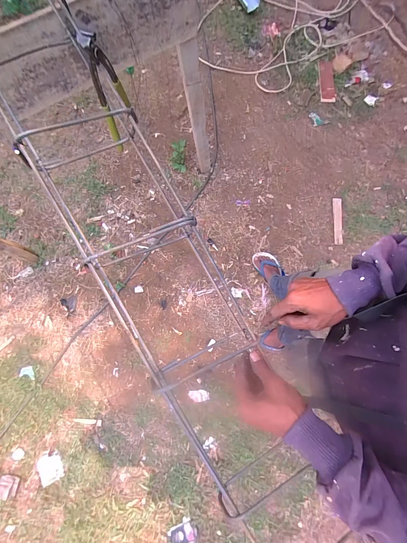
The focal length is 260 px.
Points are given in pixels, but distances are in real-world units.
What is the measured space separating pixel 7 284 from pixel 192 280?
930mm

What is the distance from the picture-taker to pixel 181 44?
72.1cm

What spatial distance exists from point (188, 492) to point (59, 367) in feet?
2.59

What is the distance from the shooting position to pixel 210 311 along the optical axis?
4.097ft

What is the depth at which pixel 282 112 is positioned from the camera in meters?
1.48

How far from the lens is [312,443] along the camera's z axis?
31.2 cm

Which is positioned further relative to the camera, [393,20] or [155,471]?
[393,20]

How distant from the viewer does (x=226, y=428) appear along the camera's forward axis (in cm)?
118.5

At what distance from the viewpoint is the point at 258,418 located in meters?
0.34

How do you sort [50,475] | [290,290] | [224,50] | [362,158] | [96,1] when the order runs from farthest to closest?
[224,50]
[362,158]
[50,475]
[96,1]
[290,290]

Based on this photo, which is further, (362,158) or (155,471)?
(362,158)

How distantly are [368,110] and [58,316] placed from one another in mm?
1979

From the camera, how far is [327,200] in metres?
1.36

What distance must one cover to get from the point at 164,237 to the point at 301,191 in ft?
2.44

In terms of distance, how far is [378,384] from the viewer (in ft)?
1.15

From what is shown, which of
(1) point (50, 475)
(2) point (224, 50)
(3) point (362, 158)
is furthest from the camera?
(2) point (224, 50)

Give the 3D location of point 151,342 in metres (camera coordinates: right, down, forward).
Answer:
(-0.235, 0.322, 1.197)

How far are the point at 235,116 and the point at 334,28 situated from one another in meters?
0.90

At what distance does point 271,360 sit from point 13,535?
4.350 feet

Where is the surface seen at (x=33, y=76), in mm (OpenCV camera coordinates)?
(-386, -442, 598)

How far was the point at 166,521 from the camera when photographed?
113.2cm

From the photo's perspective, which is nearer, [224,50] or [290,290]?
[290,290]

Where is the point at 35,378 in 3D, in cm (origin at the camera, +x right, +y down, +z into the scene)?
(-76.3, 48.7, 120.3)
